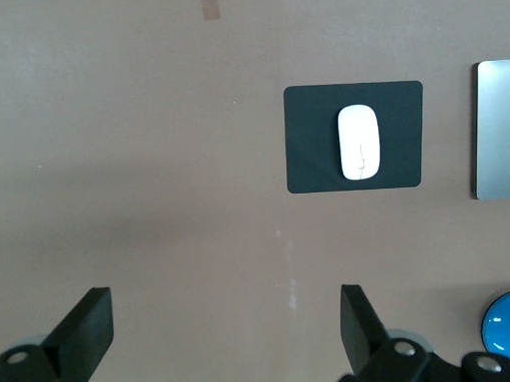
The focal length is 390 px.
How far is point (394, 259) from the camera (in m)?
0.617
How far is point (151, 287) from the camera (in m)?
0.616
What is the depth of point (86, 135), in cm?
57.6
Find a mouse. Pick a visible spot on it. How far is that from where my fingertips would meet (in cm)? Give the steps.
Where the fingertips would meet: at (228, 293), depth ≈ 16.4 cm
Mouse: at (359, 138), depth ≈ 57.1 cm
Forward = object depth - fingertip depth = 57.1 - 16.4 = 40.7 cm
Right of the fingertips ≈ 16.8 cm
Down from the fingertips ≈ -7.5 cm
Distance = sqrt(forward^2 + right^2 + down^2) = sqrt(40.7^2 + 16.8^2 + (-7.5)^2) = 44.7 cm
